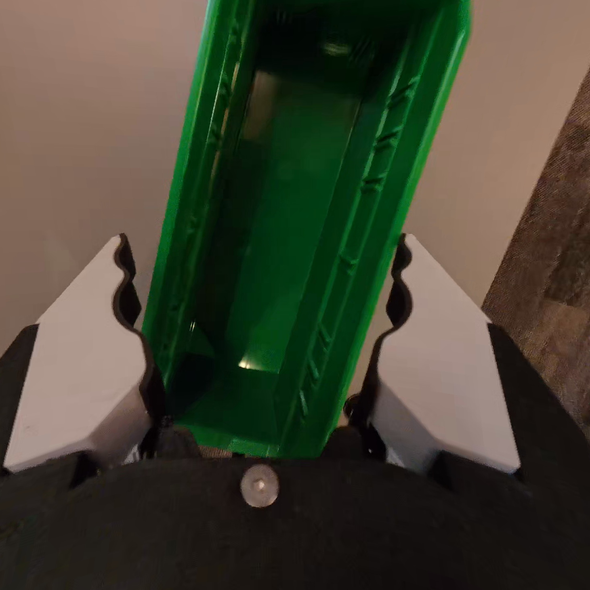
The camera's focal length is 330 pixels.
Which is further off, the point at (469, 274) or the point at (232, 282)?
point at (469, 274)
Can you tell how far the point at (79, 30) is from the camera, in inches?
9.1
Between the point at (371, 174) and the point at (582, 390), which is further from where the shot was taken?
point at (582, 390)
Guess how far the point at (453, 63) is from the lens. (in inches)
5.6
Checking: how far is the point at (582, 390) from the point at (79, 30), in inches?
63.1
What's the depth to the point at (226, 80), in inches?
6.1
